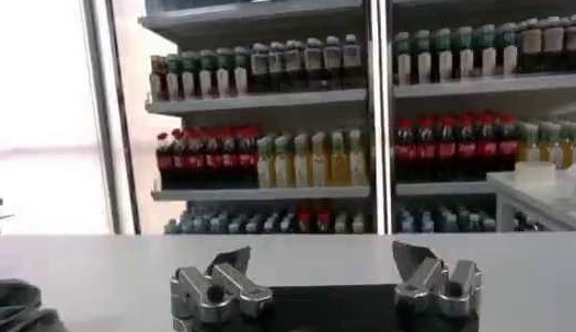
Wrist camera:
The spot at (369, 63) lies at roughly 117 centimeters from the camera.
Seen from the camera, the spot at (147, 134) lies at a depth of 223 centimeters.
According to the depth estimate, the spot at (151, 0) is 158 centimeters from the camera.
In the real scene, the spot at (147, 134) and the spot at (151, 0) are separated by 86 centimeters, point to point.
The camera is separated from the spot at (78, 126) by 234 centimeters.
